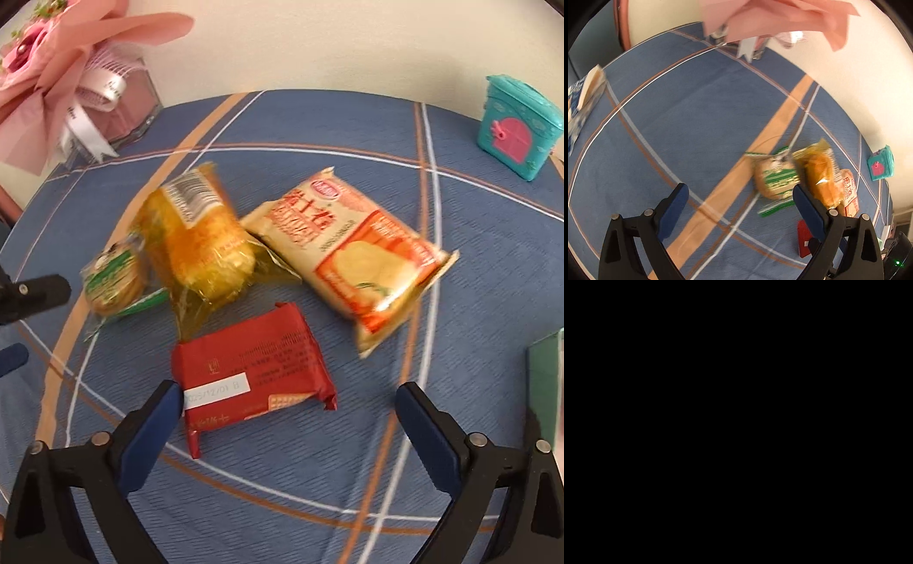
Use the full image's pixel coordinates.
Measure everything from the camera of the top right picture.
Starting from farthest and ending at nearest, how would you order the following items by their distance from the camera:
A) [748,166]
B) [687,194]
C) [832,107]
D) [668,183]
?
[832,107], [748,166], [668,183], [687,194]

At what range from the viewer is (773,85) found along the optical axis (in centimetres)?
22.2

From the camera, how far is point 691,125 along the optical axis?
0.155 meters

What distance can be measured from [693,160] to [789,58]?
0.349 meters

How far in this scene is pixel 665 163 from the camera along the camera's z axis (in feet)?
0.431

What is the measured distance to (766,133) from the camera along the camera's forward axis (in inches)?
7.02

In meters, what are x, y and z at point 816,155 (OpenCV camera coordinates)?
(0.098, 0.009, 0.150)

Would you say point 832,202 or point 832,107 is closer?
point 832,202

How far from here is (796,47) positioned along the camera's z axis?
24.8 cm

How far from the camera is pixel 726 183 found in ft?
0.470

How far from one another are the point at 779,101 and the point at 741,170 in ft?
0.445

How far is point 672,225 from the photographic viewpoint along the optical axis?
0.227 ft

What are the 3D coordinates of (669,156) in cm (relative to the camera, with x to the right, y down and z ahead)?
(-8.0, 1.0, 13.6)

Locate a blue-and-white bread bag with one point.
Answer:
[584,103]

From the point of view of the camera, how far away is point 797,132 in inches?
7.67

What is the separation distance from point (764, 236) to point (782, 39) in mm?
277

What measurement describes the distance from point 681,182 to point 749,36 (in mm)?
192

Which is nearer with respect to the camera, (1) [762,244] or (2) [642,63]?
(1) [762,244]
